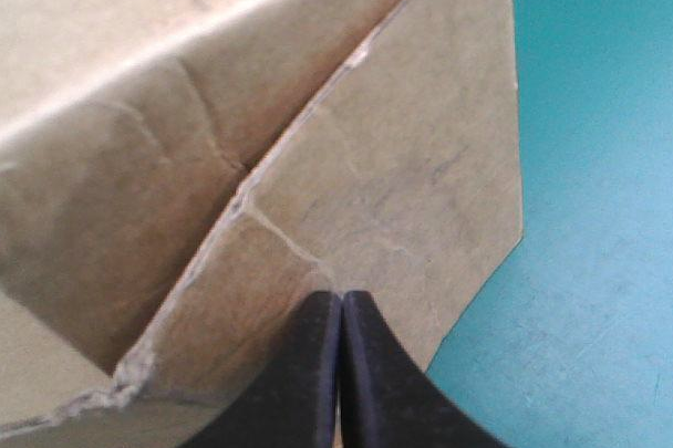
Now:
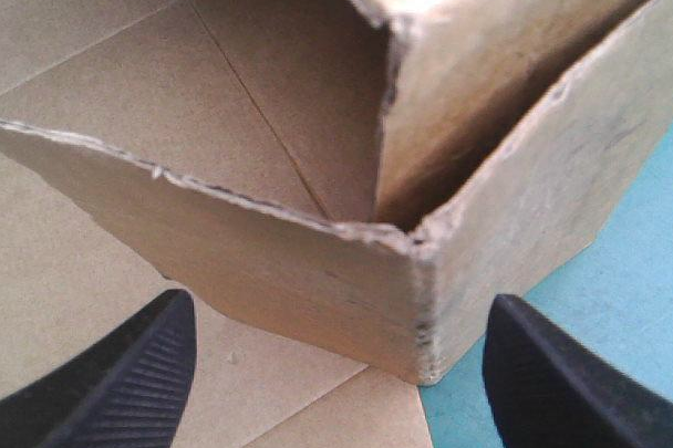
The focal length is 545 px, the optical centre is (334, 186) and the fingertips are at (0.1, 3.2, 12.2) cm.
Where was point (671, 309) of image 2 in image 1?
[606, 326]
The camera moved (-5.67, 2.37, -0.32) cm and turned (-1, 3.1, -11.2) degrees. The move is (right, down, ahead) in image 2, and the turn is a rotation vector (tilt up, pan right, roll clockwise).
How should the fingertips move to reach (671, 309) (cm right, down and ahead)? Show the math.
In image 1: (606, 326)
Lens distortion: small
Corrected for the turn = (606, 326) rotated by (1, -3.1, 11.2) degrees = (539, 359)
Shift in x = 539 - 671 = -132 px
Pixels from centre = 539 - 334 = 205 px
Depth = (focal length * move right - pixels from centre * move ahead) / shift = (545 * (-5.67) - 205 * (-0.32)) / (-132) = (-3090.15 - (-65.6)) / (-132) = -3024.55 / (-132) = 22.9 cm
Right of the camera: about 14.0 cm
Down from the camera: about 5.1 cm
From the fingertips = (right, down, depth) - fingertips = (14.0, 5.1, 22.9) - (0.1, 3.2, 12.2) = (13.9, 1.9, 10.7) cm
Is that point where the fingertips would close? no
